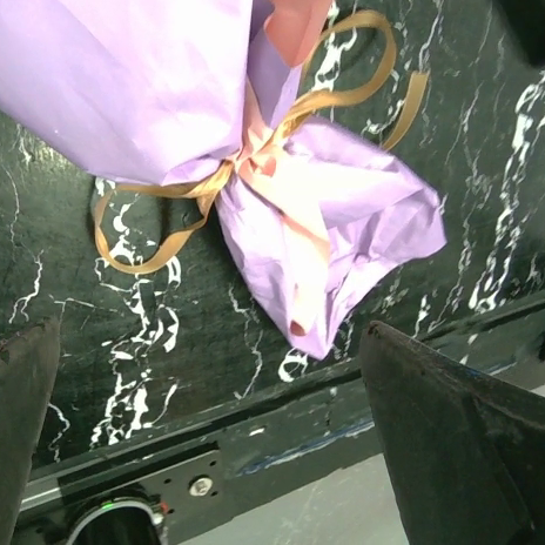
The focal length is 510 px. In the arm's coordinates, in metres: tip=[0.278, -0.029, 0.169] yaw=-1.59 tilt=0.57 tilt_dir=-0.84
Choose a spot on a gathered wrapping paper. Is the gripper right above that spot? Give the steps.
Gathered wrapping paper: at (142, 72)
Spot straight below the gripper: (89, 175)
Gap right in the image: about 0.005 m
Gap up in the image: about 0.063 m
Image right, in the arm's axes = (cos(yaw), sin(yaw)) = (cos(-1.59), sin(-1.59)) = (-0.019, -1.000)
Image up, in the arm's axes = (-sin(yaw), cos(yaw)) = (1.000, -0.019)
Move = gap right * image right + gap up * image up = 0.005 * (-0.019, -1.000) + 0.063 * (1.000, -0.019) = (0.063, -0.006) m
Goal = tip + move = (0.278, -0.029) + (0.063, -0.006) = (0.341, -0.035) m
Length of the move = sqrt(0.063^2 + (-0.006)^2) = 0.063 m
Lined up (within 0.02 m)? 0.063 >= 0.02, so no
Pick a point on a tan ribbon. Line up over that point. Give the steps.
Tan ribbon: at (318, 99)
Spot straight below the gripper: (89, 175)
Gap right in the image: about 0.103 m
Gap up in the image: about 0.041 m
Image right, in the arm's axes = (cos(yaw), sin(yaw)) = (cos(-1.59), sin(-1.59)) = (-0.019, -1.000)
Image up, in the arm's axes = (-sin(yaw), cos(yaw)) = (1.000, -0.019)
Move = gap right * image right + gap up * image up = 0.103 * (-0.019, -1.000) + 0.041 * (1.000, -0.019) = (0.039, -0.104) m
Goal = tip + move = (0.278, -0.029) + (0.039, -0.104) = (0.317, -0.133) m
Length of the move = sqrt(0.039^2 + (-0.104)^2) = 0.111 m
Lined up to begin with (within 0.02 m)? 0.111 >= 0.02, so no
